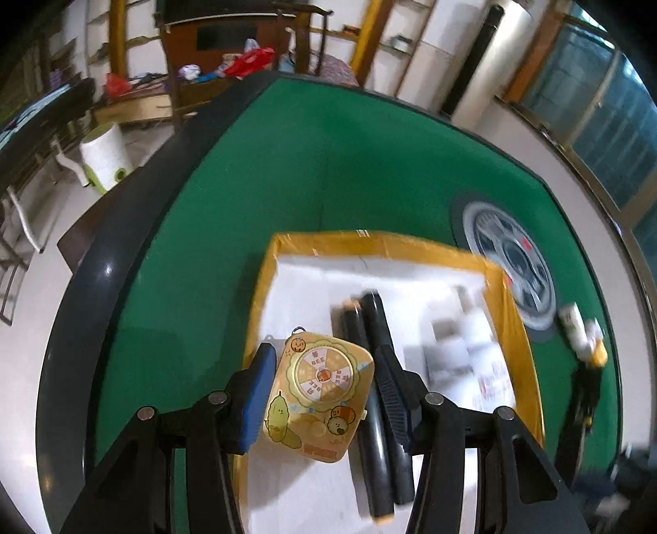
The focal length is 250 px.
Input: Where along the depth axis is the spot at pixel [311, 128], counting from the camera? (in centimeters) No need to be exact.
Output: About 29 centimeters
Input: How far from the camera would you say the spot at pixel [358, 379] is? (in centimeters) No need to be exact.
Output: About 10 centimeters
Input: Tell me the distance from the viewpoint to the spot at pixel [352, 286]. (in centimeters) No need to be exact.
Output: About 17 centimeters
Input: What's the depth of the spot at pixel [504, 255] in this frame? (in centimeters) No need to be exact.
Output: About 25 centimeters
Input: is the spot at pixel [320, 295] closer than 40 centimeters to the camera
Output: Yes
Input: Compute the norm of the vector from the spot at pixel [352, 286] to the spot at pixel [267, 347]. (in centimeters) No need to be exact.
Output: About 8 centimeters
